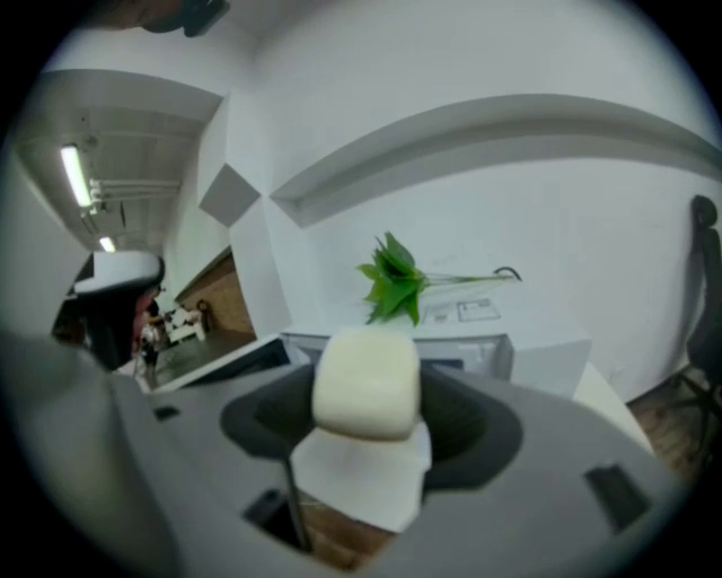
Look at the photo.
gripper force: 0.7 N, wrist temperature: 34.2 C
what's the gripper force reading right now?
the gripper force is reading 0.7 N.

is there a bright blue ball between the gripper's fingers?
no, there's no blue ball there.

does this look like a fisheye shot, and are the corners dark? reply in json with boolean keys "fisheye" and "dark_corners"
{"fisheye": true, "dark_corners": true}

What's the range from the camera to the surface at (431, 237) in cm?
54

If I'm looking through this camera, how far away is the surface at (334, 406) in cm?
7

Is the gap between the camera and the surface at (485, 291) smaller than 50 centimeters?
yes

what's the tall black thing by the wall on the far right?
it's a black office chair.

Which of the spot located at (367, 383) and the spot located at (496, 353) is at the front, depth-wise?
spot located at (367, 383)

